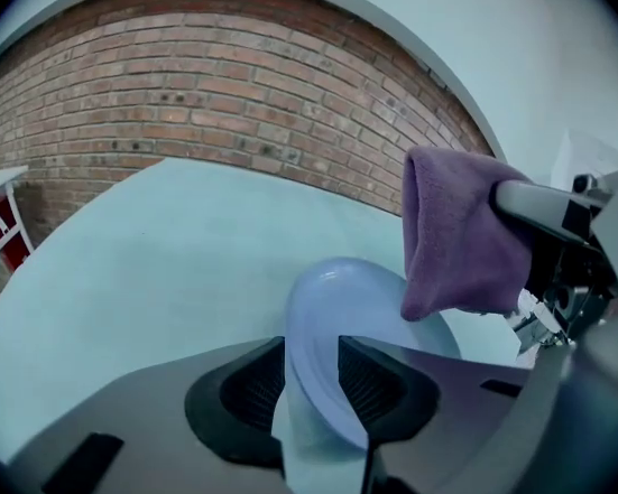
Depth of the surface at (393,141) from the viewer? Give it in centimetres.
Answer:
About 61.5 centimetres.
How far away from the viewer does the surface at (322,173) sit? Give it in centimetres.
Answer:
Roughly 64.9 centimetres.
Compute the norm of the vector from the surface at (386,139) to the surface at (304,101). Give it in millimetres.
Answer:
Best guess: 363 millimetres.
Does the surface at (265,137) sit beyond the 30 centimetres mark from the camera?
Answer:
yes
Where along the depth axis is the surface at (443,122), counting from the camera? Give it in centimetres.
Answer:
The surface at (443,122) sits about 57.4 centimetres away.
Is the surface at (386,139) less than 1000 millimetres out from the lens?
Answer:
yes
